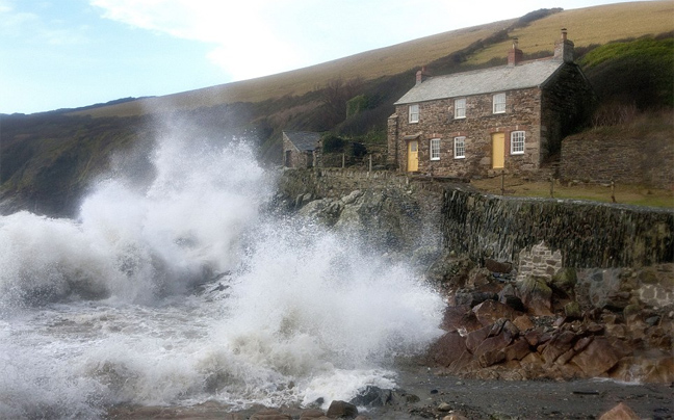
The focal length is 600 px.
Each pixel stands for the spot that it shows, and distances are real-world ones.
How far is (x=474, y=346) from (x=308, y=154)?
2245cm

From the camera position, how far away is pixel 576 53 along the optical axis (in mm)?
36938

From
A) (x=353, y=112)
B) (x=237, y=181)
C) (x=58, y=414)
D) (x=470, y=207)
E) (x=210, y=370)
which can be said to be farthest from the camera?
(x=353, y=112)

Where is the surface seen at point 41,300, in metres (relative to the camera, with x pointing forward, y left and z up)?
(17.22, 8.46, -2.60)

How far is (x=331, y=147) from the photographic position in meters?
32.8

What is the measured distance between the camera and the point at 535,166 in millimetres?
25516

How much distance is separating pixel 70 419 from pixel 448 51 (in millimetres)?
50678

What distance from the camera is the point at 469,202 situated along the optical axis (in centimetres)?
1892

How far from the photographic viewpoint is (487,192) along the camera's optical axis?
2034 cm

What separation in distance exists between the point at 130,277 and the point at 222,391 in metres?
10.9

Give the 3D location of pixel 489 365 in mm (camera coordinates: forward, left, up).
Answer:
(11023, -2790, -2847)

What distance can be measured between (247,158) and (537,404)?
26.9 metres

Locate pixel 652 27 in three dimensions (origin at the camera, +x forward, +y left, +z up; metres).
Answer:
(37.84, -19.84, 11.47)

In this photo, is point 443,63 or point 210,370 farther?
point 443,63

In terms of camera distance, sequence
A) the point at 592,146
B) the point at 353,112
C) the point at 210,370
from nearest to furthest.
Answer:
the point at 210,370
the point at 592,146
the point at 353,112

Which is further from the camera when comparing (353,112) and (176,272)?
(353,112)

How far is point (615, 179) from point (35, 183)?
46.1 m

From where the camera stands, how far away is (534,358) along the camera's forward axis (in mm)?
10969

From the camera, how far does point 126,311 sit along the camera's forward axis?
54.5 ft

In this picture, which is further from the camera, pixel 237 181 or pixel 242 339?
pixel 237 181

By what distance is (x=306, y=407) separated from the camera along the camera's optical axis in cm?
929

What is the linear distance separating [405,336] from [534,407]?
14.1 ft

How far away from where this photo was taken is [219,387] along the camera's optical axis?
1015 centimetres
